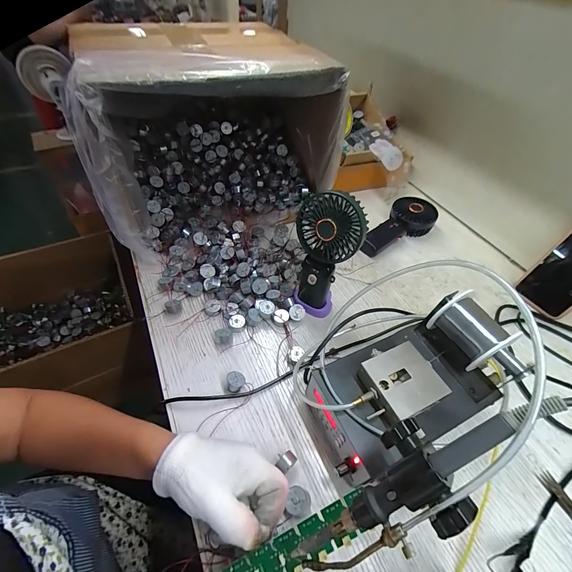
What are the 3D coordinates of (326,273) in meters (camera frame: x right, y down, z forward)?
(0.054, -0.016, 0.399)

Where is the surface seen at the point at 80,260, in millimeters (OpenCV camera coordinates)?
(-450, -55, 651)

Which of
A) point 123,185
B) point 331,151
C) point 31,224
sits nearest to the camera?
point 123,185

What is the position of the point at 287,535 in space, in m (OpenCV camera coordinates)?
(0.001, 0.205, 0.244)

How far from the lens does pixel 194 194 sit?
0.562 m

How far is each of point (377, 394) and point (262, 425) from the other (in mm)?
142

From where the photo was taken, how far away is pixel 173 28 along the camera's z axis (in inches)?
16.85

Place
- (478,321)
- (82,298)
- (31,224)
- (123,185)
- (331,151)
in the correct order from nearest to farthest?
1. (478,321)
2. (123,185)
3. (331,151)
4. (82,298)
5. (31,224)

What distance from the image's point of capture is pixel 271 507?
0.251 meters

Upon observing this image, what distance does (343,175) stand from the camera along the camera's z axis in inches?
24.58

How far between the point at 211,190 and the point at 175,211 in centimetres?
9.3

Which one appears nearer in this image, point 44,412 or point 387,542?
point 387,542

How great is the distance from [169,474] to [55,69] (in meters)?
1.286

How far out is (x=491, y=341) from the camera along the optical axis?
29.2cm

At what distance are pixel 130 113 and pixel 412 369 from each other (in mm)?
448

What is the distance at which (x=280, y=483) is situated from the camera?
0.857 ft

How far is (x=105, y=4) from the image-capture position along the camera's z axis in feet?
3.510

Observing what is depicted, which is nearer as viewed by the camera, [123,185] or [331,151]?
[123,185]

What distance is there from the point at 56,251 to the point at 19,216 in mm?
1012

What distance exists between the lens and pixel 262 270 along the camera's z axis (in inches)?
18.57

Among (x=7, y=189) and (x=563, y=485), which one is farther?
(x=7, y=189)

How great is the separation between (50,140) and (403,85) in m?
1.275

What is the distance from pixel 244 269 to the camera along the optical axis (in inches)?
17.97
